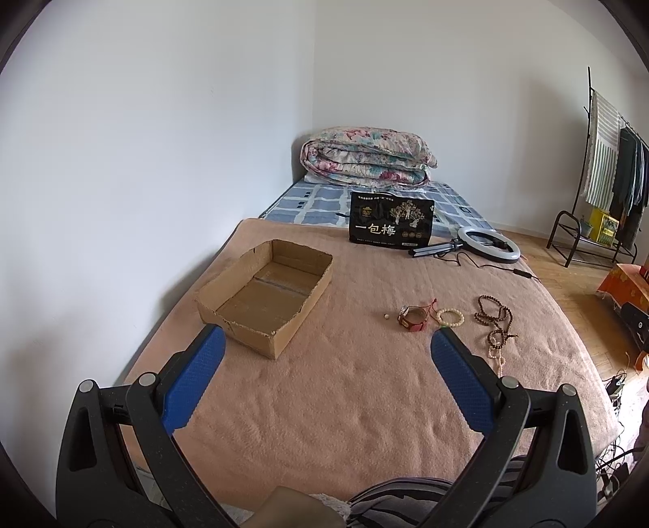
which is deeper point column 243, row 304 or point column 503, row 144 Answer: Point column 503, row 144
which is deeper point column 276, row 246 or the open cardboard box at column 264, row 297 Answer: Point column 276, row 246
which is deeper point column 250, row 193 or point column 420, row 202 Answer: Point column 250, row 193
which is deeper point column 251, row 321 or point column 457, row 78 Answer: Point column 457, row 78
Not the pixel distance, the real one: how far is point column 251, row 321 from the open cardboard box at column 264, row 297 (cm)? Answer: ~7.2 cm
Please give distance of point column 457, row 78 from point column 503, row 144. I need it in cm. Answer: ~63.0 cm
